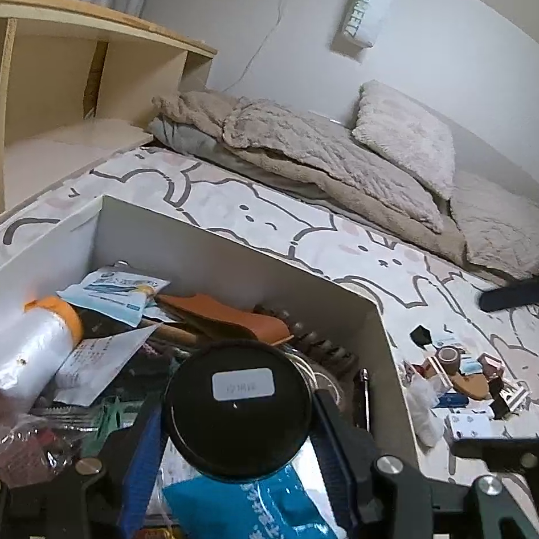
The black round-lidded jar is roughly 47 millimetres across.
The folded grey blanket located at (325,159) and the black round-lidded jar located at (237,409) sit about 858 millimetres from each other.
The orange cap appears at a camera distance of 211 millimetres.
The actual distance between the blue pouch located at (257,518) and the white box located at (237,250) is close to 208 millimetres.
